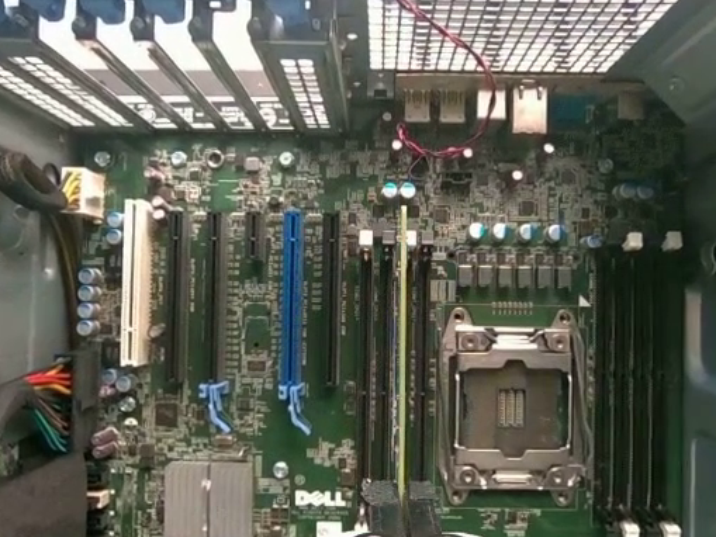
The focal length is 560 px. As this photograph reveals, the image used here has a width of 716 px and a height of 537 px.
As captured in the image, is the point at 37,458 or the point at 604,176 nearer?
the point at 37,458

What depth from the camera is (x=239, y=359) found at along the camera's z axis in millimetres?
296

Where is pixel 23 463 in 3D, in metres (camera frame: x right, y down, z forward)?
(-0.156, 0.091, 0.257)

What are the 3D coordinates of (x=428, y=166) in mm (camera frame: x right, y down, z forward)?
(38, -54, 298)

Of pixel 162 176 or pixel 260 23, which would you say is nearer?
pixel 260 23

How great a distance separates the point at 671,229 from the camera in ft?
0.951

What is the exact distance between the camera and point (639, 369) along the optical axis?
11.22 inches

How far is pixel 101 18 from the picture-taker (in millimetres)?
192

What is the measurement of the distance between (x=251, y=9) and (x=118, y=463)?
23.7 centimetres

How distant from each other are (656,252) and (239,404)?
0.770 feet

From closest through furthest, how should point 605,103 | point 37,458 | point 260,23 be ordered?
point 260,23
point 37,458
point 605,103

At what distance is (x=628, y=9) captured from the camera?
0.667ft

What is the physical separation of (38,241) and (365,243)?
0.537ft

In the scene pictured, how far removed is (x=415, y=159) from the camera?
29.8 centimetres

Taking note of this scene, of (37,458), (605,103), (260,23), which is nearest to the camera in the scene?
(260,23)

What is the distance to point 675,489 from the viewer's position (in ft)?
0.919

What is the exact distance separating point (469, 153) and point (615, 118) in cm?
8.3

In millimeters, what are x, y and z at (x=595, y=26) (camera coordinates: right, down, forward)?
(93, -95, 216)

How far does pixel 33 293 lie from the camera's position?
0.899ft

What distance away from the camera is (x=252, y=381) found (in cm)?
29.5

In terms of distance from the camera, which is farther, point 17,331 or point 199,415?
point 199,415

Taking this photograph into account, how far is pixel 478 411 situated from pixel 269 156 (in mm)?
176

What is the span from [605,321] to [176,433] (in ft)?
0.774
